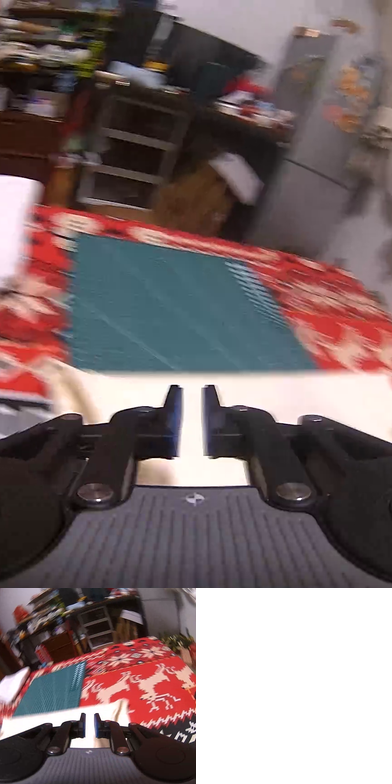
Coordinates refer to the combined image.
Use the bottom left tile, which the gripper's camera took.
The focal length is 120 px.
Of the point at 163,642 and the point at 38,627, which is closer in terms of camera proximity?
the point at 163,642

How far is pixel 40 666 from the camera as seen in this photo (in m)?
2.105

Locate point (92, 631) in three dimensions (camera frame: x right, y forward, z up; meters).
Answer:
(-0.075, 1.775, 0.884)

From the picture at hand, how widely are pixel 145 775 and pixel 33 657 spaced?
2.779 m

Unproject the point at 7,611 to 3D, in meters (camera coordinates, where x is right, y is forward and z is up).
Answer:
(-1.820, 1.511, 1.569)

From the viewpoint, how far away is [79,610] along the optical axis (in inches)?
50.43

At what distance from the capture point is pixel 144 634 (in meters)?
1.440

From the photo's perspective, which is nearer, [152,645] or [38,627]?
[152,645]

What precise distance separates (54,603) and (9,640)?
1049 mm

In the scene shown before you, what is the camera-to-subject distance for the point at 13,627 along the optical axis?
1.766 meters

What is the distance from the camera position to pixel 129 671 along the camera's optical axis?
35.4cm

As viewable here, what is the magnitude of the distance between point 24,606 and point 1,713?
2.189 m

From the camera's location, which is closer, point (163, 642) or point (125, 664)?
point (125, 664)

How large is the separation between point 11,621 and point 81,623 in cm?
156.6

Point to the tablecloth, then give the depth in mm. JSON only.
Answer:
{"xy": [148, 684], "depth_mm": 288}

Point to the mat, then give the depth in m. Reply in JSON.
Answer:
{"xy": [52, 690], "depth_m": 0.412}

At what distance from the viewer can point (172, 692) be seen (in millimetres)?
241

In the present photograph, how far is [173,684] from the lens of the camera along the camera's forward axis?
0.256 metres

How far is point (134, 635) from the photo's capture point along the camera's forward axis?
4.944ft
